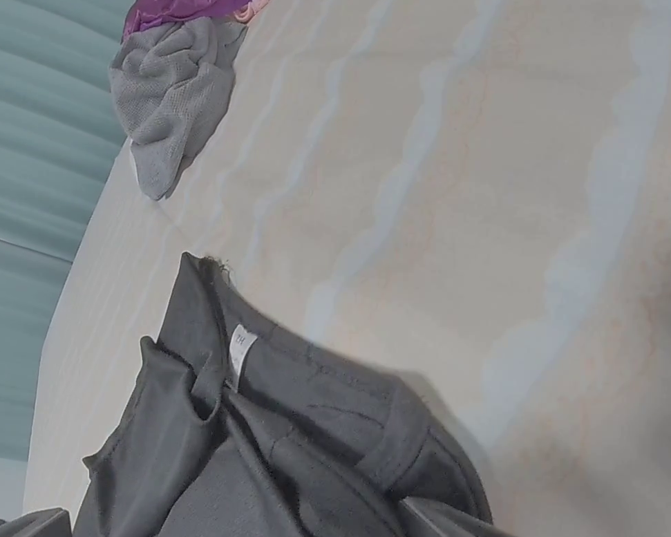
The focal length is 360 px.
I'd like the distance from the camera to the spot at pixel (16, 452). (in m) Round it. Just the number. 1.55
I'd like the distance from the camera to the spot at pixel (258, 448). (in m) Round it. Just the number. 0.13
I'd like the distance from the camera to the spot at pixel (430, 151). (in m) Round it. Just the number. 0.14
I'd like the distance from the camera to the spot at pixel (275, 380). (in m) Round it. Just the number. 0.15
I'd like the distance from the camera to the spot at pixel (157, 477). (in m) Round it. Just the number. 0.15
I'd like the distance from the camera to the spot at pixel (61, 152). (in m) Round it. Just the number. 1.21
